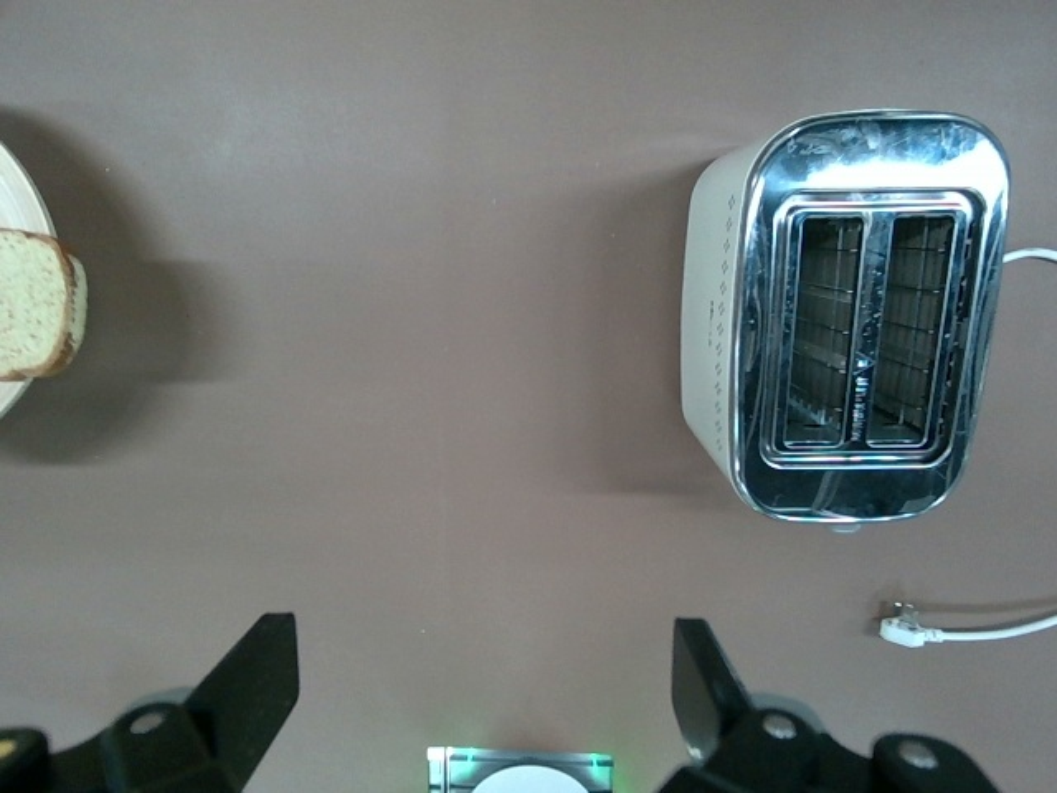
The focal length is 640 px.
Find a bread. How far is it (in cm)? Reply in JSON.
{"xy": [42, 280], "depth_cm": 52.8}
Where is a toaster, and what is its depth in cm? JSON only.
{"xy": [846, 238], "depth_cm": 38.6}
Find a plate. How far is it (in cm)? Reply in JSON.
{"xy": [23, 210], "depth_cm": 52.4}
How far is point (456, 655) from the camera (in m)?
0.644
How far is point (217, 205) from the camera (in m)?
0.543
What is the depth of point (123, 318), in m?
0.568
